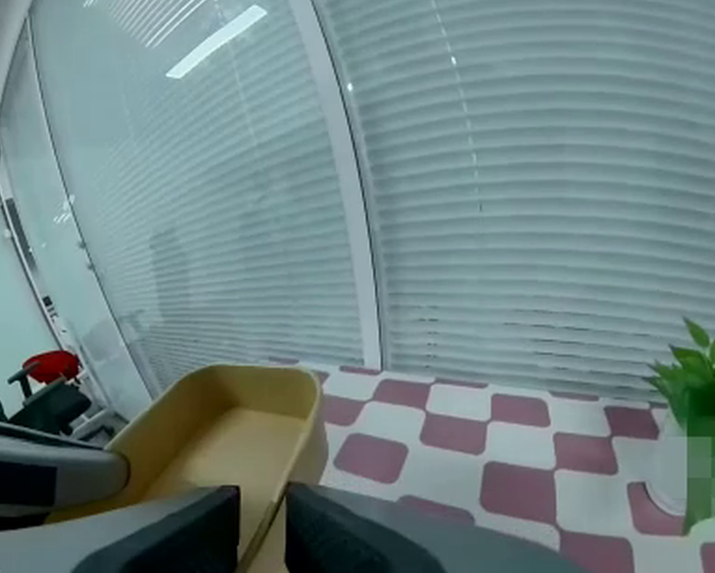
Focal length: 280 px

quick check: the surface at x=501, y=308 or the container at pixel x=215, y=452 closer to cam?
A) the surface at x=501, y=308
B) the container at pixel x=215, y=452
B
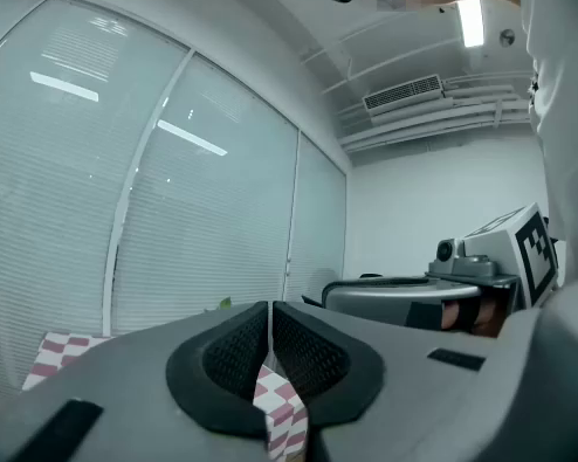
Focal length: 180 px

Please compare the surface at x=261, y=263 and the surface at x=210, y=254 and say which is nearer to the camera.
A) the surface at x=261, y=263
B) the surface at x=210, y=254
B
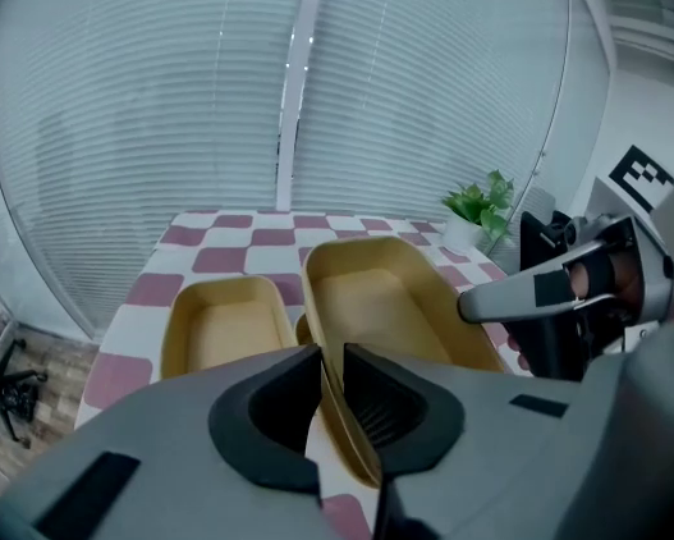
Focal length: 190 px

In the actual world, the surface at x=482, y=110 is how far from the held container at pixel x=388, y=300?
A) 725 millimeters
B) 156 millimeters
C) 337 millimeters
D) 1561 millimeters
A
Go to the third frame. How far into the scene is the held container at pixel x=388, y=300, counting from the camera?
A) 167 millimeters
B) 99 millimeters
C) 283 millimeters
A
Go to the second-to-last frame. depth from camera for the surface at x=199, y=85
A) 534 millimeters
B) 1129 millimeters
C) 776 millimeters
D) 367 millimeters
C
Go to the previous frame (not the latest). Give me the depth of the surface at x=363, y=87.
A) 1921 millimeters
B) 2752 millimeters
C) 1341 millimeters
A
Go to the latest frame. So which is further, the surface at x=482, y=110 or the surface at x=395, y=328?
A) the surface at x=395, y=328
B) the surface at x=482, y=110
B
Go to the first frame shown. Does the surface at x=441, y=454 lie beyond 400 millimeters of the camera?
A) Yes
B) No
B
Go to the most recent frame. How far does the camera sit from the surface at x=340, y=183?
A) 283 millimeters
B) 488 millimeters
B
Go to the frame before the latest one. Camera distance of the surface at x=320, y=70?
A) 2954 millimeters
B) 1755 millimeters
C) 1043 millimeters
B
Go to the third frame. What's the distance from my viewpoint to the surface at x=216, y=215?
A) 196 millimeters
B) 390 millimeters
B
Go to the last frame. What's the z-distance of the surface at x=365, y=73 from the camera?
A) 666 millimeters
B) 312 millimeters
B
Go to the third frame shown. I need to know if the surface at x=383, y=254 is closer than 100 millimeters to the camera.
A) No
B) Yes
A
